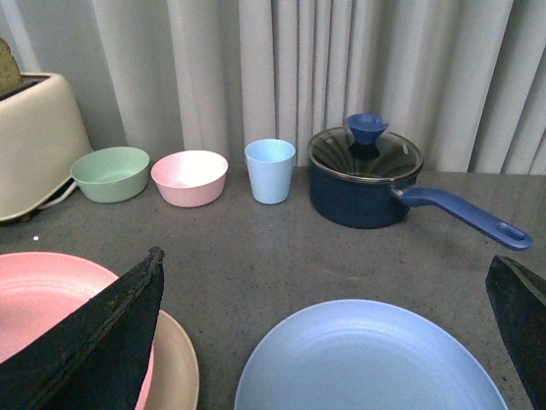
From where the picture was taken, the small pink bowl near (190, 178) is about 0.648 m away.
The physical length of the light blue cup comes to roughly 0.105 m.
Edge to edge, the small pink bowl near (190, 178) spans 0.113 m.
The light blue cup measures 0.063 m across.
